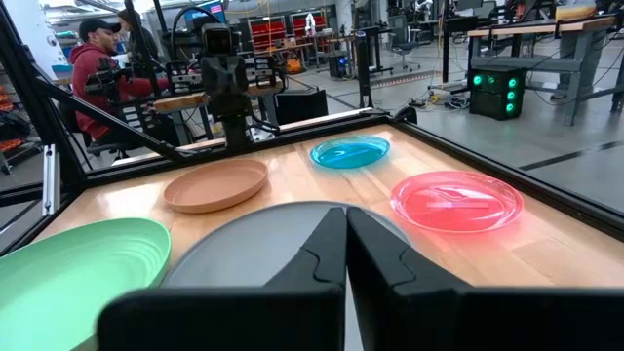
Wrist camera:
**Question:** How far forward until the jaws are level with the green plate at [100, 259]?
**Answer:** 26.3 cm

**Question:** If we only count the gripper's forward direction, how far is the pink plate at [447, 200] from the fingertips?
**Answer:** 29.9 cm

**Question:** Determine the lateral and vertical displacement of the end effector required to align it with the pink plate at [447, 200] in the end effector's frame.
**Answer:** right 17.4 cm, down 12.8 cm

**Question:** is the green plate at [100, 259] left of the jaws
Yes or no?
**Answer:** yes

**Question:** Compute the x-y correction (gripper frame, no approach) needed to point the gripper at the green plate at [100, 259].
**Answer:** left 29.7 cm, down 20.1 cm

